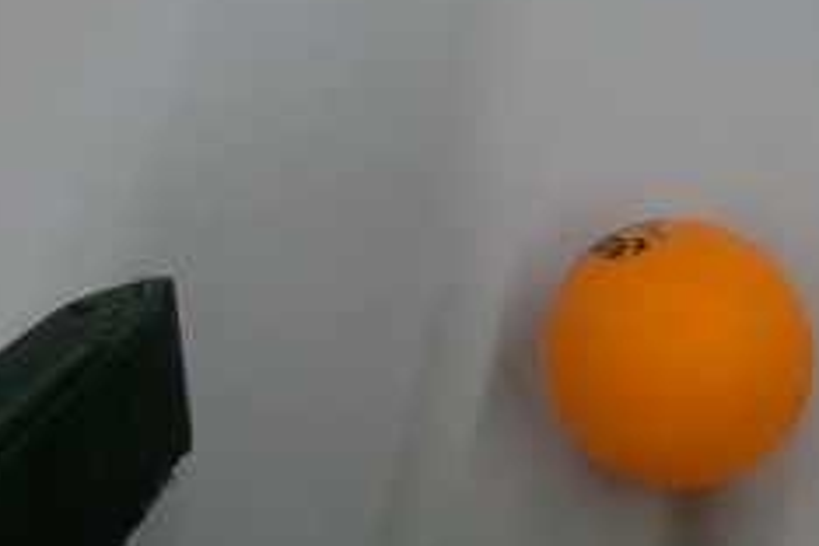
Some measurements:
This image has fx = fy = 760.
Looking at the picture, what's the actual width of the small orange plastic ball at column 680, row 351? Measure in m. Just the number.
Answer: 0.039
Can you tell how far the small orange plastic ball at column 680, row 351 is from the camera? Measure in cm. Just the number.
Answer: 10.3
